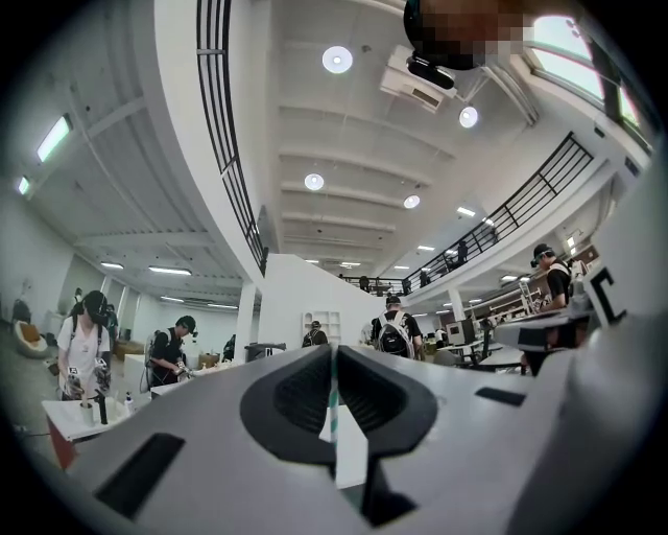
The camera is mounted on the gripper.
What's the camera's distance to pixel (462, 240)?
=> 5.20 meters
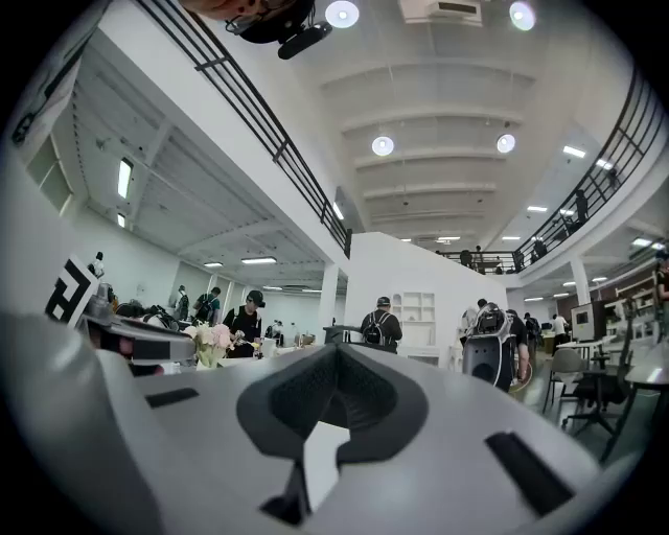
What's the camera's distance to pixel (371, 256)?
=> 4.46 meters
